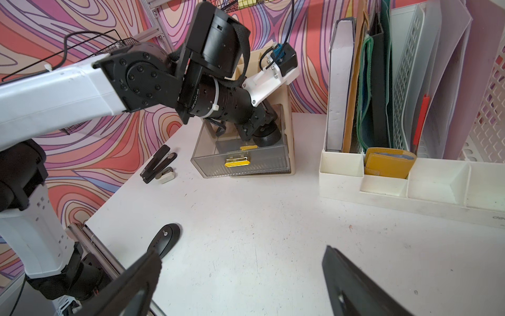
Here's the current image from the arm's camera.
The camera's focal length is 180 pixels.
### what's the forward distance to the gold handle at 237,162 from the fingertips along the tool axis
9in

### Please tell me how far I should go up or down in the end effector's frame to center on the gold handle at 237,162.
down by 3in

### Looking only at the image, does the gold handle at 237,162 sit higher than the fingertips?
yes

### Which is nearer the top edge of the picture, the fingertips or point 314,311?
the fingertips

